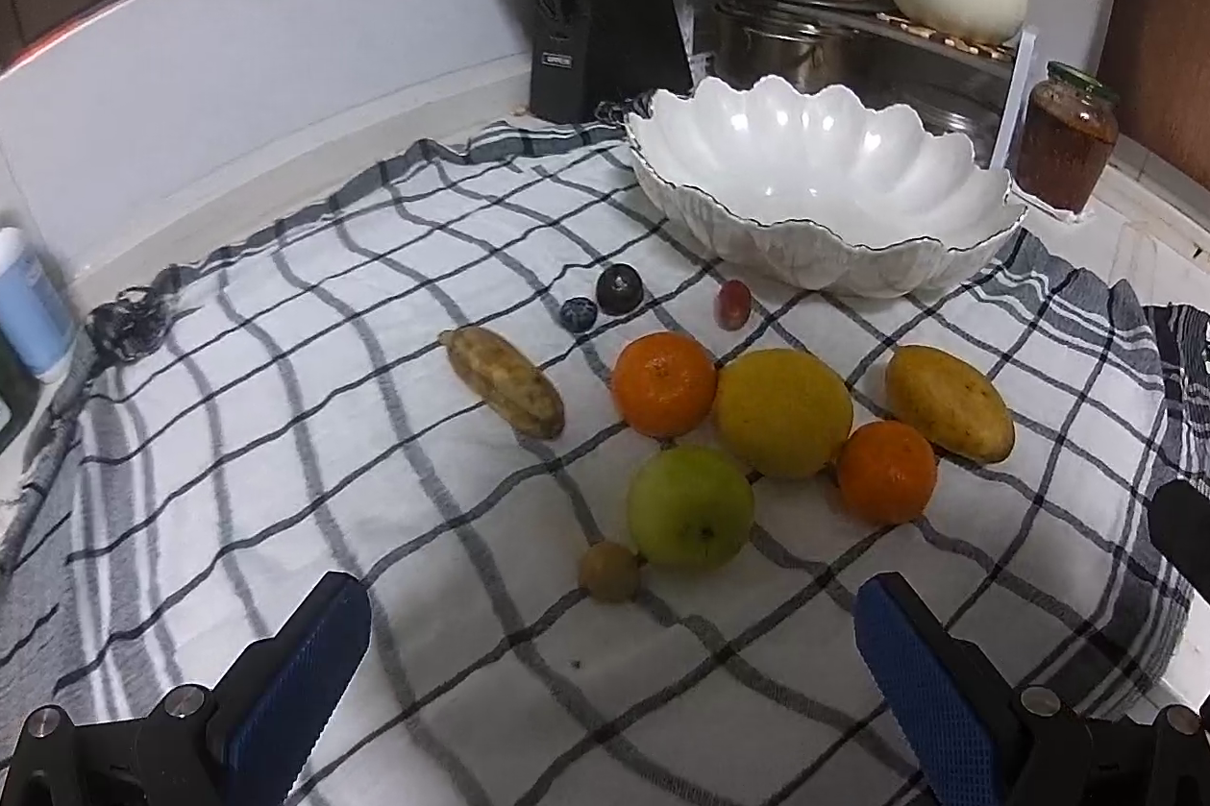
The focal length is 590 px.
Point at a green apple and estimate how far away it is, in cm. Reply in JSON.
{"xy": [690, 508], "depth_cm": 21.1}
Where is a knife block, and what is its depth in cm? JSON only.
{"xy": [602, 16], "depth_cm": 46.4}
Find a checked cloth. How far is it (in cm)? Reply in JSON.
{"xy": [429, 622], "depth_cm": 21.9}
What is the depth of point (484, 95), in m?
0.551
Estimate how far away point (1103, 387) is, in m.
0.295
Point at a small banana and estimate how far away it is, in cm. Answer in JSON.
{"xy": [506, 381], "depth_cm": 27.5}
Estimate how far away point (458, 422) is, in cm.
28.9
